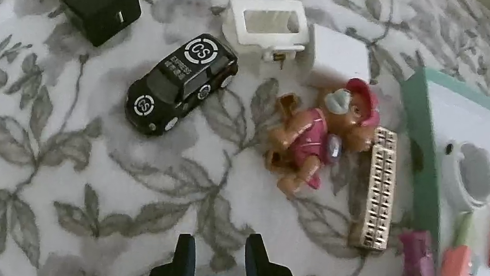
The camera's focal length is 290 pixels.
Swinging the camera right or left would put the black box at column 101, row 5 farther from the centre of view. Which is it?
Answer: right
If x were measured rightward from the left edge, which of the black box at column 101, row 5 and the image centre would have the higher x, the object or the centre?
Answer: the centre
